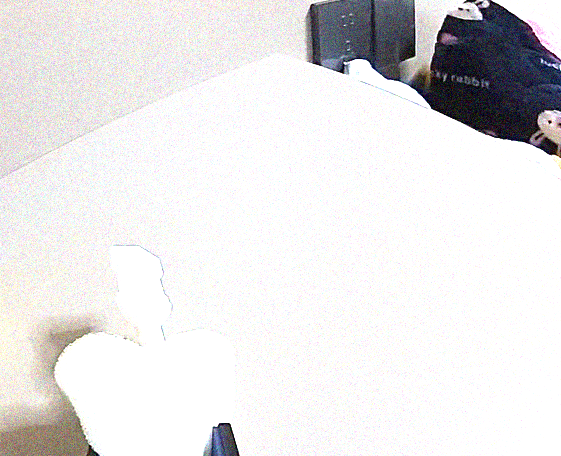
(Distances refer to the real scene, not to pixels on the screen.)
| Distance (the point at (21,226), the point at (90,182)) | 4.7 cm |
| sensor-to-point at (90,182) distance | 24.8 cm |
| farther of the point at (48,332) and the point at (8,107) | the point at (8,107) |
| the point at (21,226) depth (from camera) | 22.0 cm |
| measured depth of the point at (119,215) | 22.4 cm |
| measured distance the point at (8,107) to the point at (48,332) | 15.8 cm |
